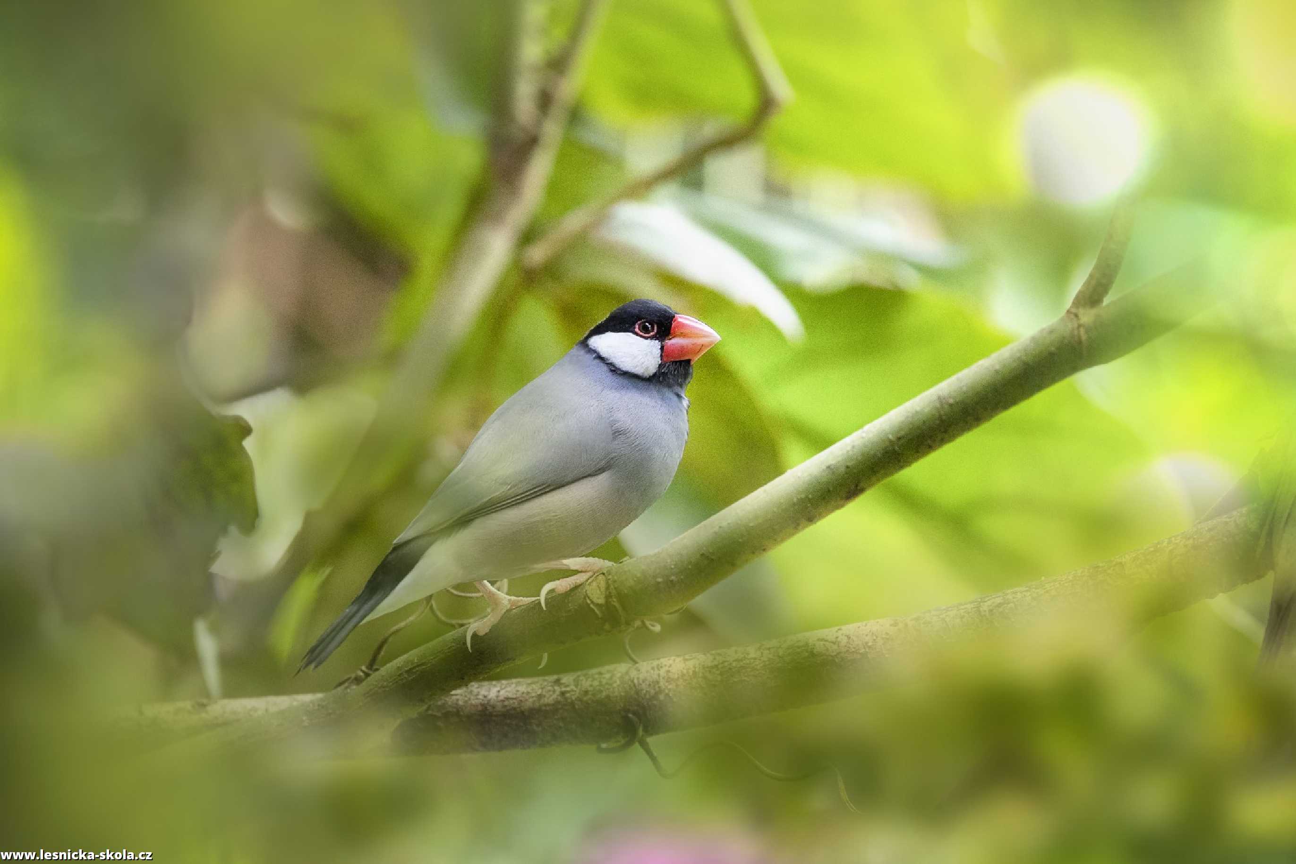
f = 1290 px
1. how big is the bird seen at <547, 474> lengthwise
145 mm
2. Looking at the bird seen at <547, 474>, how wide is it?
51 mm
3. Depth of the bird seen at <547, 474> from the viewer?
348 mm
